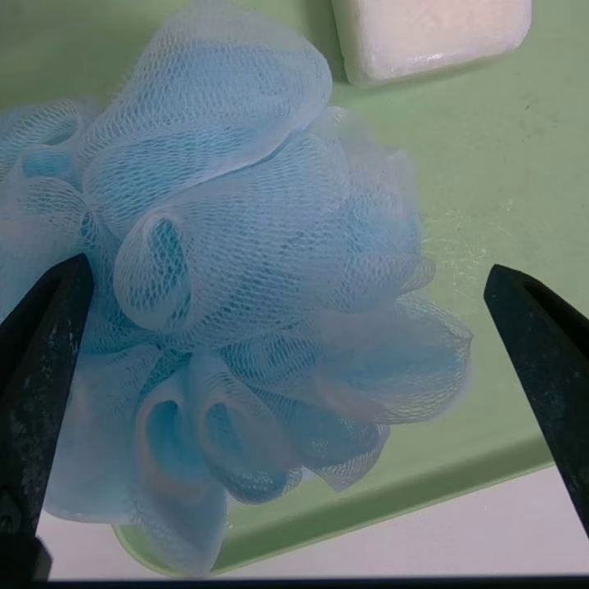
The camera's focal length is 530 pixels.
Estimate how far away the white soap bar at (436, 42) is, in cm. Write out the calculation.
Actual span ≈ 5.9 cm
Endpoints: (340, 42), (520, 42)
Span in the image = 520 - 340 = 180 px
Distance from the camera = focal length · actual span / span in the image = 530 · 5.9 / 180 = 17.4 cm
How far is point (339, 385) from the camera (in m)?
0.106
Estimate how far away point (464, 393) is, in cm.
23.0
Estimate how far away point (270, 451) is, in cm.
10.8
